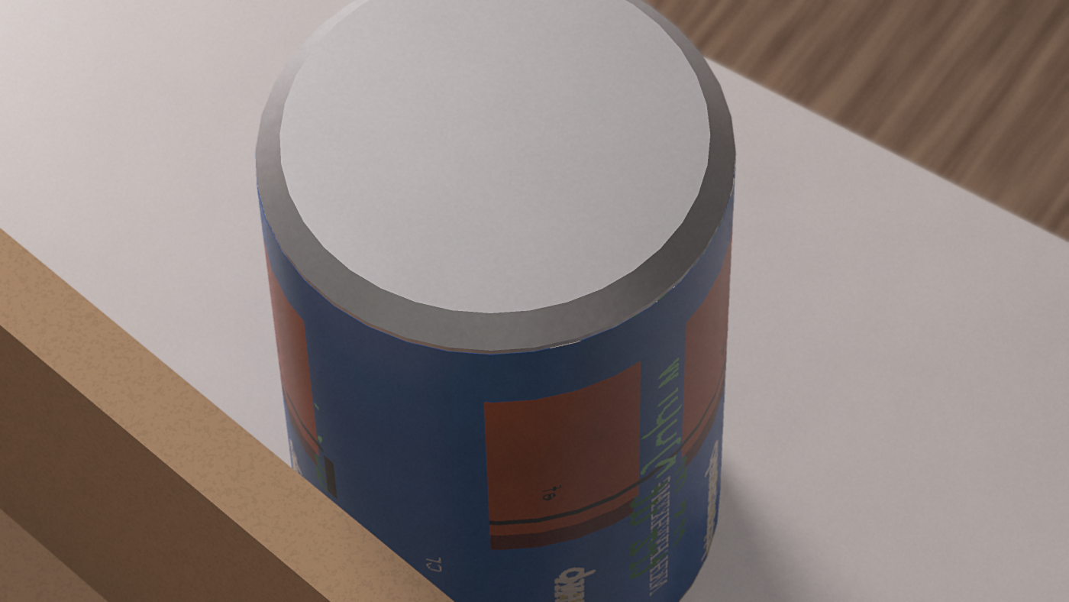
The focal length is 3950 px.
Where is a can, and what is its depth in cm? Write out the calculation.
Pixel: (506, 289)
Endpoints: (271, 301), (728, 301)
Apparent size = 728 − 271 = 457 px
True size ≈ 7.2 cm
Depth = focal length × true size ÷ apparent size = 3950 × 7.2 ÷ 457 = 62.2 cm
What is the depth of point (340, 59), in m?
0.614
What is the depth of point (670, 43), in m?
0.615
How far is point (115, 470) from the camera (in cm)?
63.4
